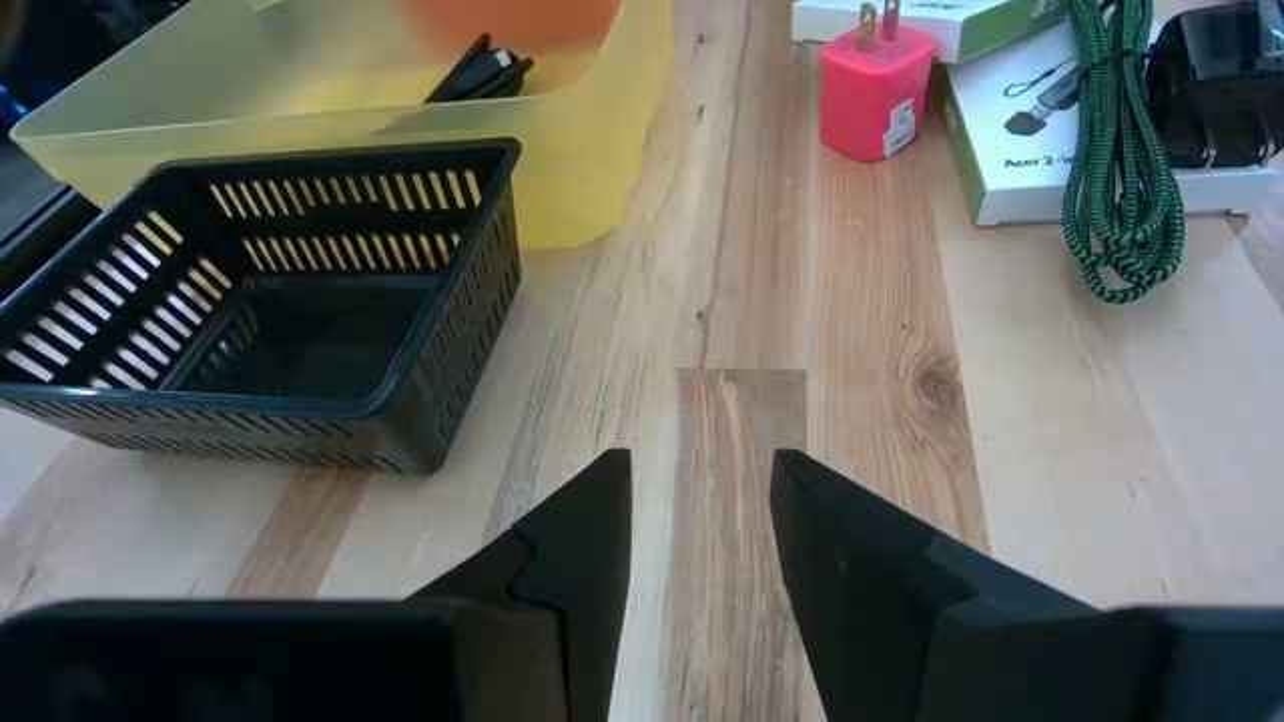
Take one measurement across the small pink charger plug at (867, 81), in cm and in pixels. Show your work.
Actual span ≈ 4.0 cm
Edges: (821, 81), (927, 81)
Span in the image = 927 − 821 = 106 px
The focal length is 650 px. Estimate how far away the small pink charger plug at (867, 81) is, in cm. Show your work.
Depth = focal length × actual span / span in the image = 650 × 4.0 / 106 = 24.5 cm
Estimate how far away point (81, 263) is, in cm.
22.0
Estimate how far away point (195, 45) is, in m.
0.338
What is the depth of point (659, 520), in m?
0.176
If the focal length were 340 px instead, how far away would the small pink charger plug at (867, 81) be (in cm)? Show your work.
Depth = focal length × actual span / span in the image = 340 × 4.0 / 106 = 12.8 cm
